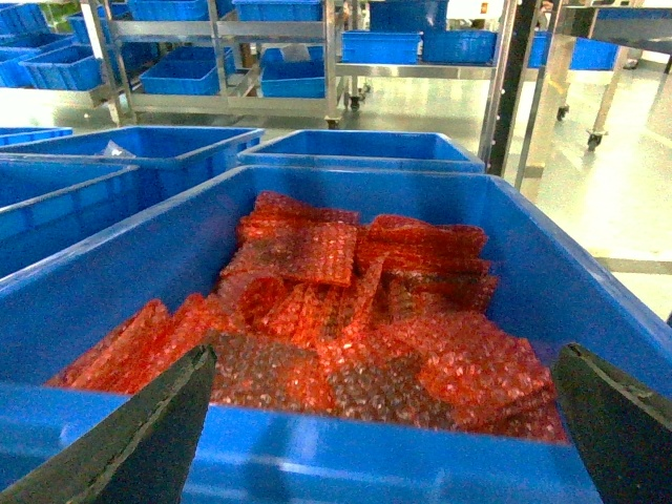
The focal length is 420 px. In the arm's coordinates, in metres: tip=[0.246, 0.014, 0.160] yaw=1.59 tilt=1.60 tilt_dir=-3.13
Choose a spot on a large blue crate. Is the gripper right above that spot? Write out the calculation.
Large blue crate: pixel (528, 251)
Going straight down, the gripper lands at: (373, 474)
Gap right in the image ≈ 0.155 m
Gap up in the image ≈ 0.259 m
Image right, in the arm's axes = (cos(yaw), sin(yaw)) = (cos(1.59), sin(1.59)) = (-0.019, 1.000)
Image up, in the arm's axes = (-sin(yaw), cos(yaw)) = (-1.000, -0.019)
Move = gap right · image right + gap up · image up = 0.155 · (-0.019, 1.000) + 0.259 · (-1.000, -0.019) = (-0.262, 0.150) m
Goal = tip + move = (0.246, 0.014) + (-0.262, 0.150) = (-0.016, 0.164) m
Length of the move = √((-0.262)² + 0.150²) = 0.302 m
Lined up (within 0.02 m)? 0.302 ≥ 0.02, so no
